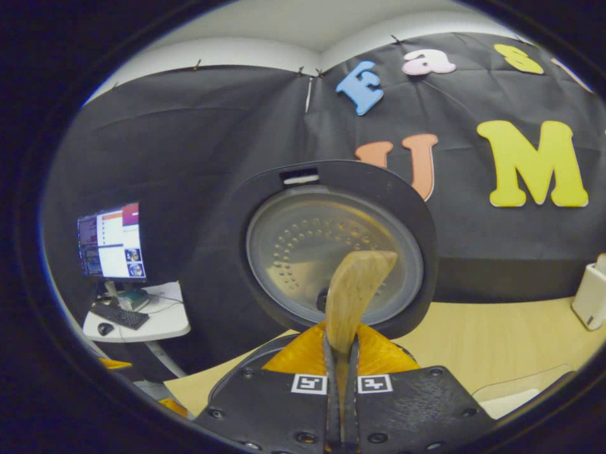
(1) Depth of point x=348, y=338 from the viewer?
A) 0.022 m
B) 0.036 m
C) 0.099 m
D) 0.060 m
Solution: C)
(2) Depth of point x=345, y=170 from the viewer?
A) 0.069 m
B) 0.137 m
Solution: B)
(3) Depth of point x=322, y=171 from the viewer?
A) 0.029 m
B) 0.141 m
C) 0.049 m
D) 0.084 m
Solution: B)
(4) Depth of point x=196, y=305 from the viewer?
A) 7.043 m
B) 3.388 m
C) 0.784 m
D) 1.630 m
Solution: C)
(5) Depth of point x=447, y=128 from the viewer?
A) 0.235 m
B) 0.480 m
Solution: B)
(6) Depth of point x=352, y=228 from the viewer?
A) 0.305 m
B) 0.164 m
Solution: B)
